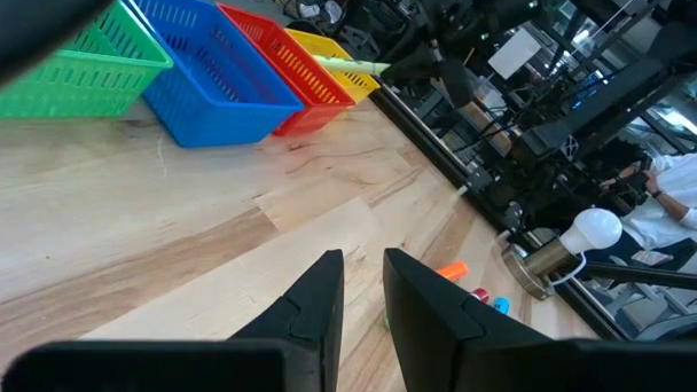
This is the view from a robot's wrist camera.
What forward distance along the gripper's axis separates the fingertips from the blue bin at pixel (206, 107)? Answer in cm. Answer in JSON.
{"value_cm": 16.0}
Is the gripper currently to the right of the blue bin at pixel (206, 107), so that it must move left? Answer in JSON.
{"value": true}
